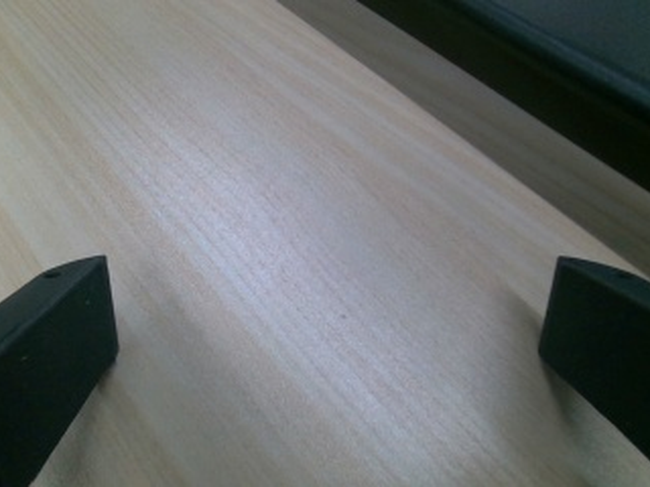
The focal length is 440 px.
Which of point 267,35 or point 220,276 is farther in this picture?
point 267,35

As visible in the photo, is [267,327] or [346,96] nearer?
[267,327]

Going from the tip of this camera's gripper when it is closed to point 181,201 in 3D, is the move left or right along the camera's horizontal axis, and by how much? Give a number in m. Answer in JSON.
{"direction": "left", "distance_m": 0.048}

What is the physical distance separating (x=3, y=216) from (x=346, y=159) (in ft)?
0.391

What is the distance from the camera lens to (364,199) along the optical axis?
0.502ft

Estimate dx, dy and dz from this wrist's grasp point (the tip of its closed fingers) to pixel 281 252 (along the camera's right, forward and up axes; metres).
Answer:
(-0.013, 0.028, 0.004)

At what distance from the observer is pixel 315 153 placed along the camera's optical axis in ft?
0.529

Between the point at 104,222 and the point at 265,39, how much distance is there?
10.5 centimetres

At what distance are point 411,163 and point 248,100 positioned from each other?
0.220ft

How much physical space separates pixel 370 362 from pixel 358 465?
0.027 metres

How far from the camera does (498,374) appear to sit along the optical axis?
129 mm

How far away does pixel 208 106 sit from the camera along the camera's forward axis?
0.550ft

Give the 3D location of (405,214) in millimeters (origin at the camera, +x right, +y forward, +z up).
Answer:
(27, 152, 10)

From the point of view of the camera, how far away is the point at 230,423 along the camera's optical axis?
0.115m

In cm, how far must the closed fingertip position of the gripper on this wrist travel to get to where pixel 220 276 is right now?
3.9

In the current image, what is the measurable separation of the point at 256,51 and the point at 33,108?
9.1 cm

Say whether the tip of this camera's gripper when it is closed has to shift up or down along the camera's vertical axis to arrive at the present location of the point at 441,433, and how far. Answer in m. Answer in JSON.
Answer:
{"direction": "down", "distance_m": 0.044}

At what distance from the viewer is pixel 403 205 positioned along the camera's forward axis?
6.03 inches

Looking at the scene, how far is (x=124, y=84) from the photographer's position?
170 millimetres

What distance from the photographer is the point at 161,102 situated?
16.7 cm

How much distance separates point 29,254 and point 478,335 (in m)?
0.141

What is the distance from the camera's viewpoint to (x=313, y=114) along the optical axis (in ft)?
0.558

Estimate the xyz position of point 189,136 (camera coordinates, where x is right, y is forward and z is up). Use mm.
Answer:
(-50, 160, 39)

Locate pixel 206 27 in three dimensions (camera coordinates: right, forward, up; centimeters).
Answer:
(-5.2, 18.9, 9.5)
